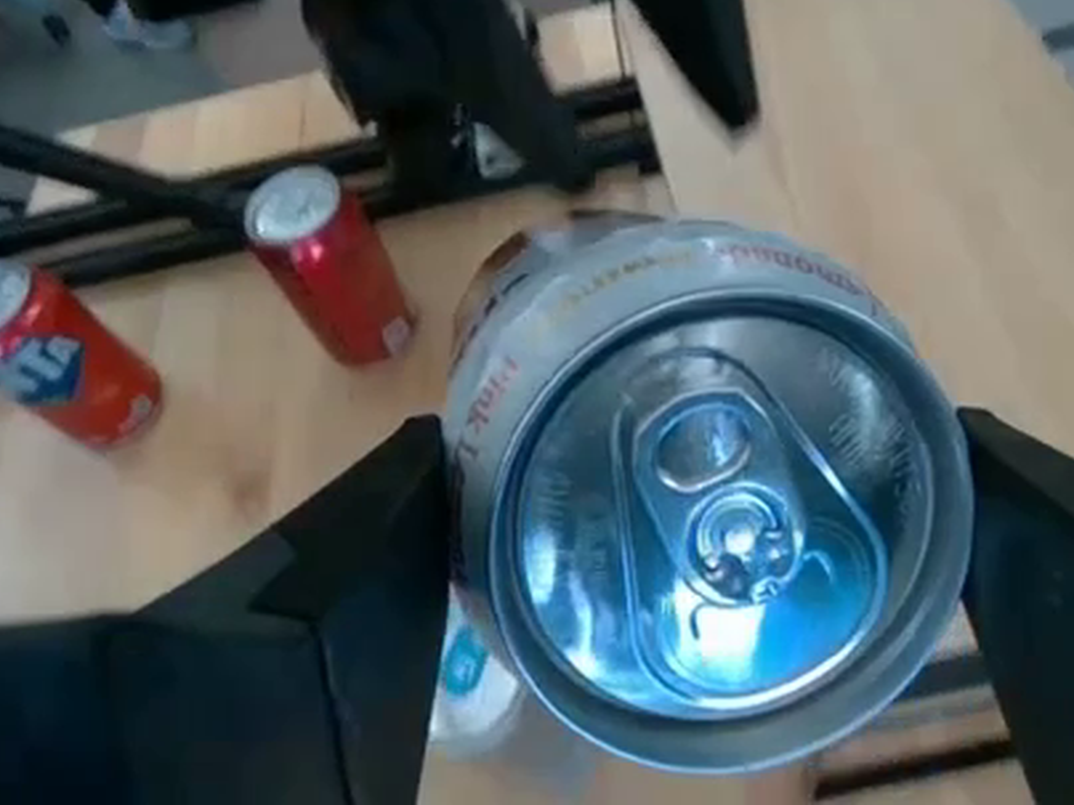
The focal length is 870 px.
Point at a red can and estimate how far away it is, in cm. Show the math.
Location: (17, 330)
Edges: (19, 401), (79, 304)
Size in pixels = sqrt((79 - 19)^2 + (401 - 304)^2) = 114 px
Physical size: about 6.2 cm
Distance from the camera = focal length * physical size / size in pixels = 870 * 6.2 / 114 = 47.3 cm
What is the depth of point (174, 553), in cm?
49.5
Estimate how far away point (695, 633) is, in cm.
9.6
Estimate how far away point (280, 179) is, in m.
0.480
